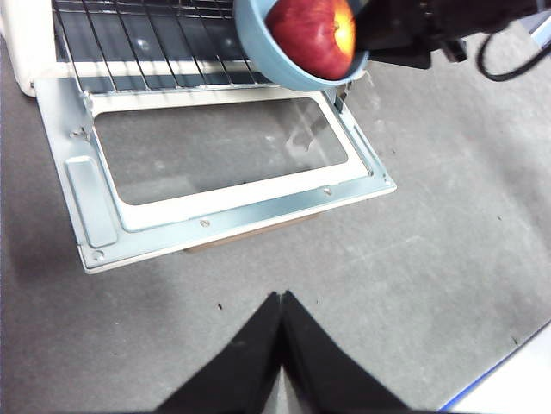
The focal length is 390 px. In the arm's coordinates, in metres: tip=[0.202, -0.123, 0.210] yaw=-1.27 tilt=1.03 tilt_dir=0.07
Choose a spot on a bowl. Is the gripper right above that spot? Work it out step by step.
Bowl: pixel (258, 53)
Spot straight below the gripper: (185, 409)
Gap right in the image: about 0.006 m
Gap up in the image: about 0.246 m
Image right, in the arm's axes = (cos(yaw), sin(yaw)) = (cos(-1.27), sin(-1.27)) = (0.296, -0.955)
Image up, in the arm's axes = (-sin(yaw), cos(yaw)) = (0.955, 0.296)
Move = gap right * image right + gap up * image up = 0.006 * (0.296, -0.955) + 0.246 * (0.955, 0.296) = (0.237, 0.067) m
Goal = tip + move = (0.202, -0.123) + (0.237, 0.067) = (0.439, -0.056) m
Distance to move = sqrt(0.237^2 + 0.067^2) = 0.246 m
Lined up (within 0.02 m)? 0.246 >= 0.02, so no
